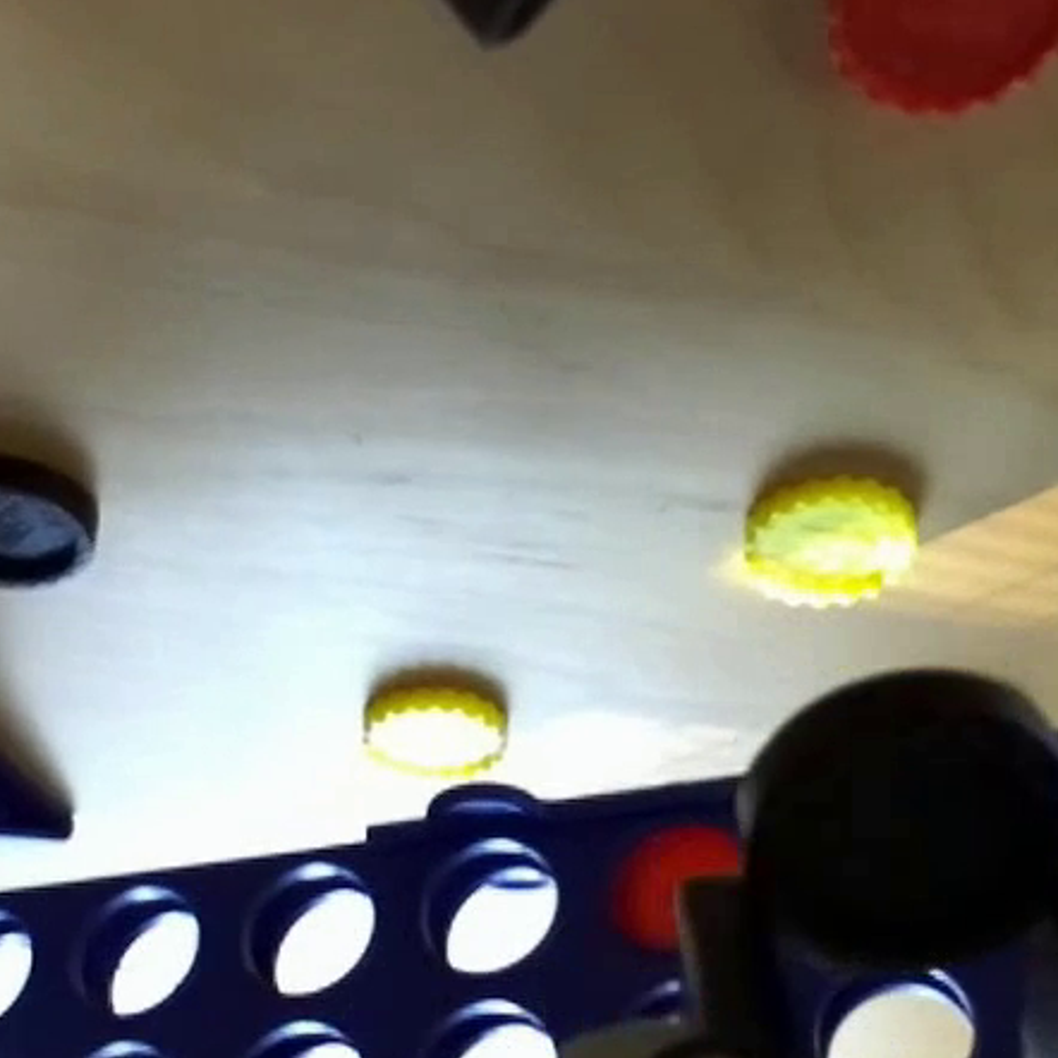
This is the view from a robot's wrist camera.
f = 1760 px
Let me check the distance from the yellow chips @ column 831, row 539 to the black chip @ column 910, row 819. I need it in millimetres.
Looks like 158 mm.

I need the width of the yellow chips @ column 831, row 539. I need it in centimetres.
Something like 3.2 cm.

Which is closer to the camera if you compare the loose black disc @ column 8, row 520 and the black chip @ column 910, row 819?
The black chip is the nearer one.

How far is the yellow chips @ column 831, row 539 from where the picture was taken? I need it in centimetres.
The yellow chips @ column 831, row 539 sits about 32.0 cm away.

